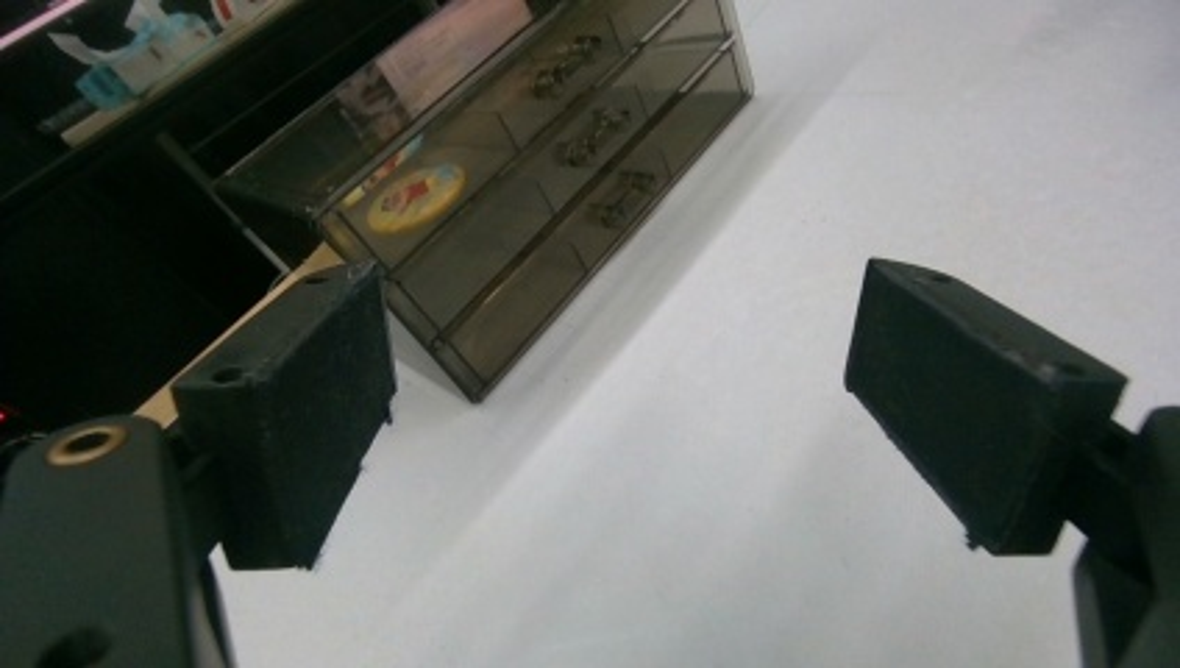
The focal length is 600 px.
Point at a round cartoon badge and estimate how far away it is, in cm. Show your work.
Position in the image: (418, 196)
Edges: (406, 177), (428, 222)
Size in pixels = √((428 - 406)² + (222 - 177)²) = 50 px
Physical size ≈ 1.8 cm
Distance = focal length × physical size / size in pixels = 600 × 1.8 / 50 = 21.6 cm
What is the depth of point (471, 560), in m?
0.205
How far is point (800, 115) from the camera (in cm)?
30.6
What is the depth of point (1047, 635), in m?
0.133
